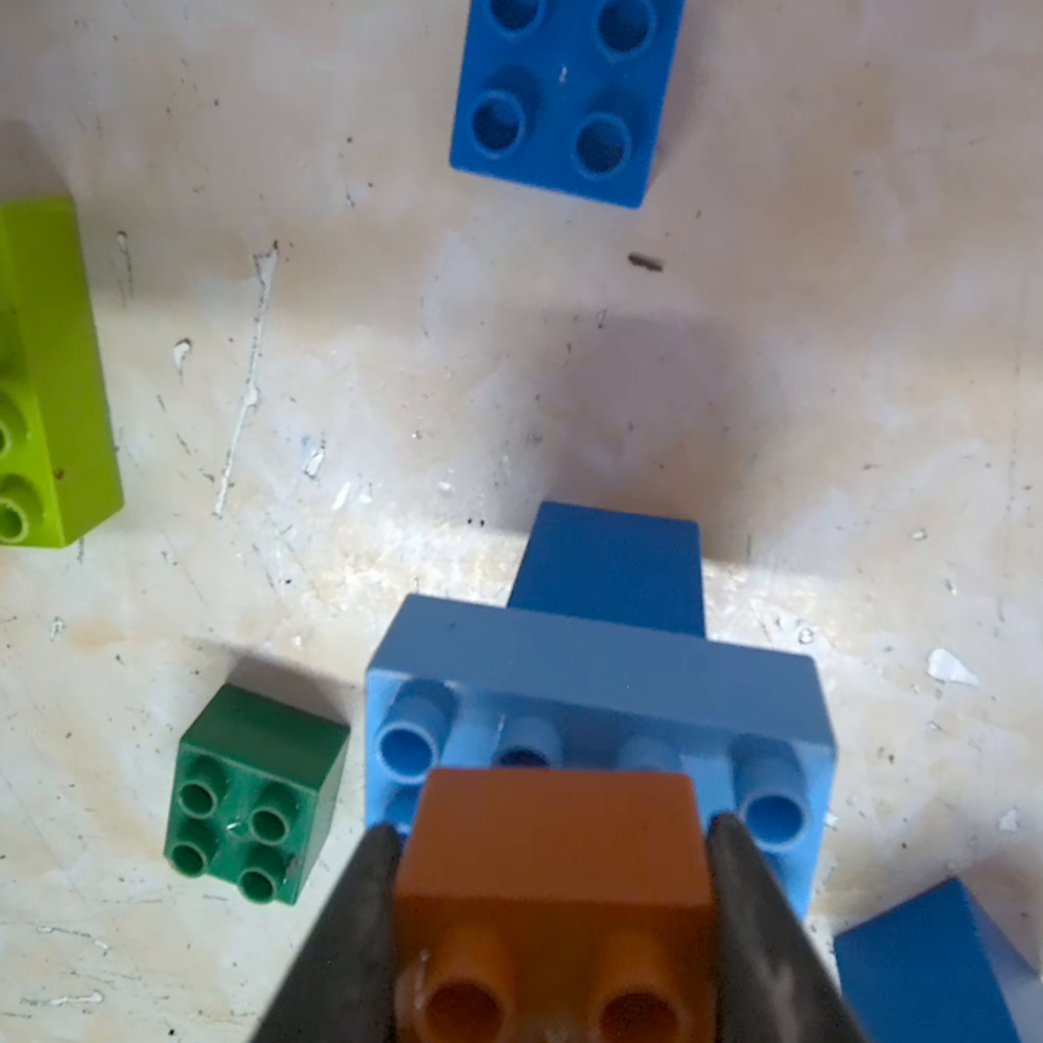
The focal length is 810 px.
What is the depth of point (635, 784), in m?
0.091
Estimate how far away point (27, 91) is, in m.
0.158
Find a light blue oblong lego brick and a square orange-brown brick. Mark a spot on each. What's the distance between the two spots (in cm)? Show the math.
Light blue oblong lego brick: pixel (720, 709), depth: about 10.9 cm
Square orange-brown brick: pixel (551, 886), depth: about 7.9 cm
Difference in the image plane: about 2.4 cm
Depth difference = 10.9 - 7.9 = 3.0 cm
Total distance = sqrt(difference in the image plane^2 + depth difference^2) = sqrt(2.4^2 + 3.0^2) = 3.8 cm
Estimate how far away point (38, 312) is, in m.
0.154
